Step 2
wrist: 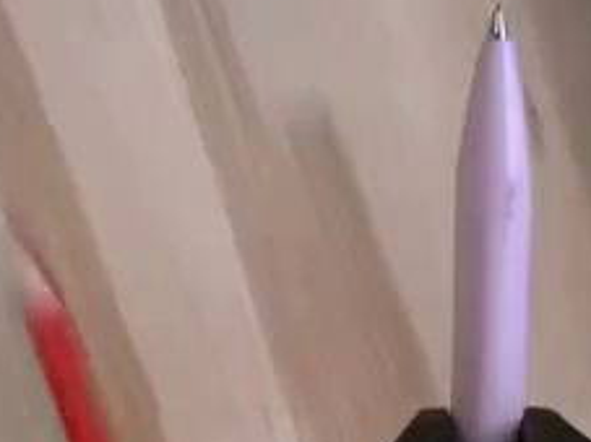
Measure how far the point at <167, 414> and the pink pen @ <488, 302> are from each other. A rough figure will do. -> That's roughly 0.10 meters.
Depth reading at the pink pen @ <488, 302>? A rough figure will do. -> I'd estimate 0.10 meters.
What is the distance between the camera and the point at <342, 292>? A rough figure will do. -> The point at <342, 292> sits about 0.18 meters away.
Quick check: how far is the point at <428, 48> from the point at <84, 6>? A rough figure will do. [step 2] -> Somewhere around 0.07 meters.
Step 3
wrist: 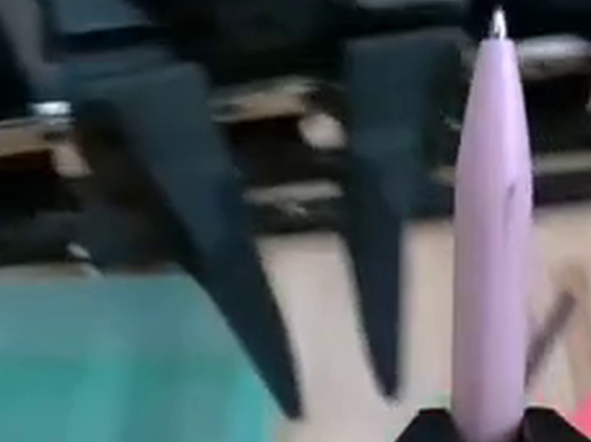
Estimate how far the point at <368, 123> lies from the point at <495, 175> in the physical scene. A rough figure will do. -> ~0.11 meters
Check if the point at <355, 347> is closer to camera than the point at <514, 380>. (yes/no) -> No
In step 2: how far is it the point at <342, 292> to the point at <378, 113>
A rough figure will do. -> My estimate is 0.04 meters.
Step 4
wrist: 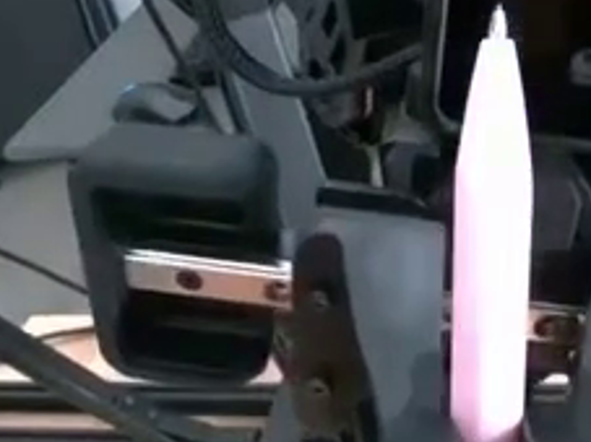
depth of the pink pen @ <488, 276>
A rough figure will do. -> About 0.10 meters.
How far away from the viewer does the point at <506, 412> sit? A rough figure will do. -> 0.11 meters from the camera.
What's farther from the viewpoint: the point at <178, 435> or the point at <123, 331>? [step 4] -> The point at <178, 435>.
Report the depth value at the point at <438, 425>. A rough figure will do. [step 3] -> Maybe 0.10 meters.
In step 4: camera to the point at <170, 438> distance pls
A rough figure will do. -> Somewhere near 0.65 meters.
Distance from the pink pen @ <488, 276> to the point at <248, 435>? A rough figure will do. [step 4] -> Looks like 0.57 meters.
